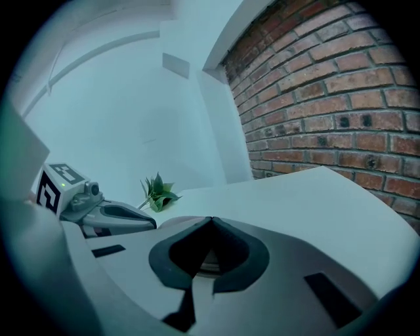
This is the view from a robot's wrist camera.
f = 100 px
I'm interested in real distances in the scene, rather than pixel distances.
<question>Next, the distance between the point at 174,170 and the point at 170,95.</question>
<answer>~0.52 m</answer>
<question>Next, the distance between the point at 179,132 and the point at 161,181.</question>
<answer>~0.37 m</answer>
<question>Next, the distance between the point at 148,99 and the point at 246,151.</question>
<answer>~0.75 m</answer>
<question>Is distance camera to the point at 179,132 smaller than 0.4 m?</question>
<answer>no</answer>
